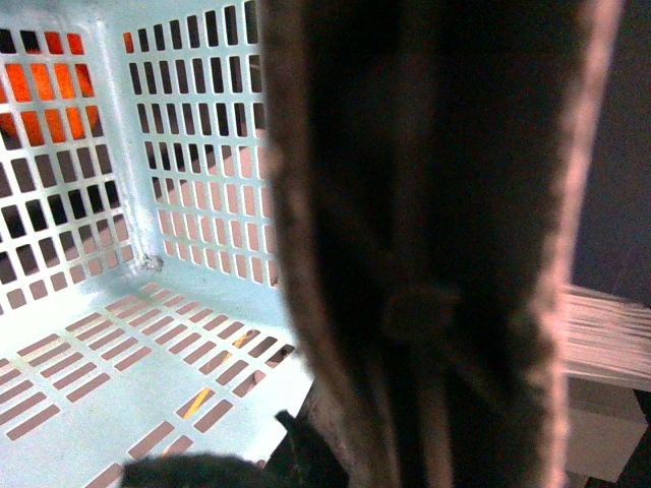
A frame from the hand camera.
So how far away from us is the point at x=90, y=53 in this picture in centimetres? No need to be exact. 27
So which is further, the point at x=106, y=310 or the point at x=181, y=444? point at x=106, y=310
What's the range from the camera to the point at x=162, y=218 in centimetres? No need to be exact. 33
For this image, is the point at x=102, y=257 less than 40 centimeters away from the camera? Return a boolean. True
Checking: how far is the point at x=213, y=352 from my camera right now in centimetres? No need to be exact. 26
